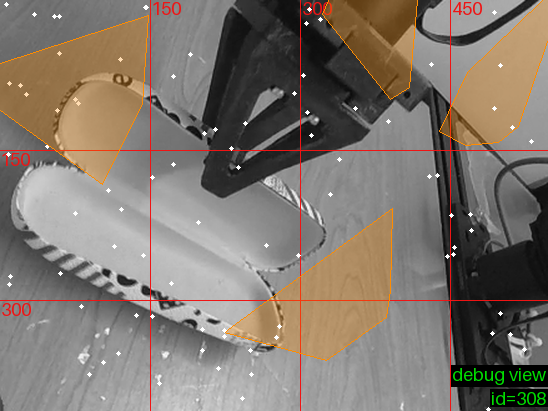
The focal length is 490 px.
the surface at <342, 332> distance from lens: 35.1 centimeters
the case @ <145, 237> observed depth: 25.6 centimeters
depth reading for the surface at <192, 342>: 26.0 centimeters
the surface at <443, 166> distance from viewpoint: 61.7 centimeters
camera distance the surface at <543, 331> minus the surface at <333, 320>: 25.4 centimeters
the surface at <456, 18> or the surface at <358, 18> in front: the surface at <358, 18>
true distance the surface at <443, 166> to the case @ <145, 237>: 45.8 centimeters
